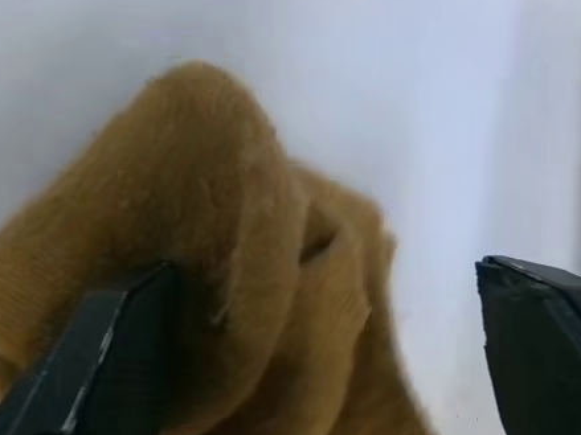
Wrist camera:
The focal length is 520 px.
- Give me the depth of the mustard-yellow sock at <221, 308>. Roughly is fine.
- 4 in or so.
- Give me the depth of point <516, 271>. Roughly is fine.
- 3 in or so.
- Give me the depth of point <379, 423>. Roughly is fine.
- 4 in or so.
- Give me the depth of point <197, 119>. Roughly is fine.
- 4 in or so.
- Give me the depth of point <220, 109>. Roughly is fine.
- 4 in or so.
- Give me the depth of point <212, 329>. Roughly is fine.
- 4 in or so.
